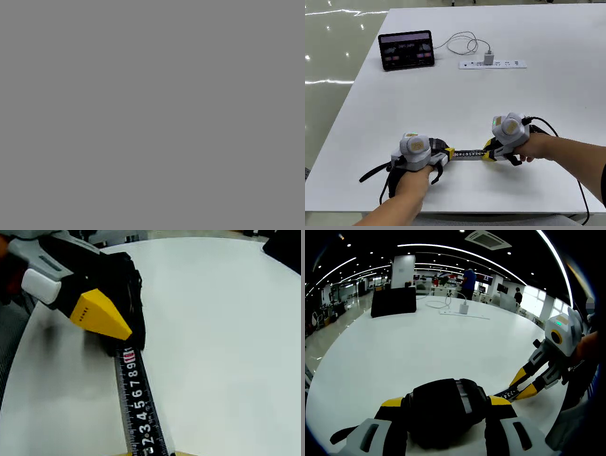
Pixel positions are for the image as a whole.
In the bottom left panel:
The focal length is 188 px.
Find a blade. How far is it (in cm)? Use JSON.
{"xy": [138, 410], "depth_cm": 13.4}
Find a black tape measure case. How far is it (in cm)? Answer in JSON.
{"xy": [127, 294], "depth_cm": 15.0}
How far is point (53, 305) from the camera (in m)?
0.131
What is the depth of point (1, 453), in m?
0.125
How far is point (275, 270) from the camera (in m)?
0.308
